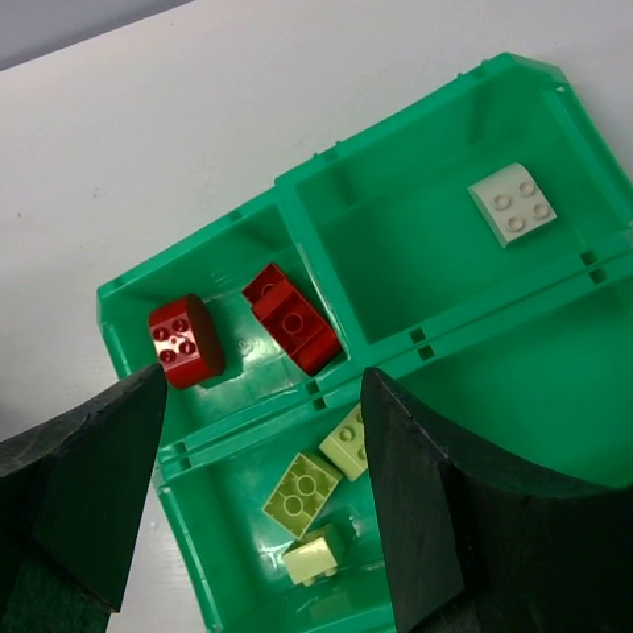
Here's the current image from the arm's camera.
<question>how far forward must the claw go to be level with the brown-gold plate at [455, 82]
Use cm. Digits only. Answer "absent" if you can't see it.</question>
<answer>absent</answer>
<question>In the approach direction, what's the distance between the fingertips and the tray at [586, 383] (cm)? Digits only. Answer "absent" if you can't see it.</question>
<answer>8.6</answer>
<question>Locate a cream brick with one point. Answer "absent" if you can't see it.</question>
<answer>[512, 205]</answer>
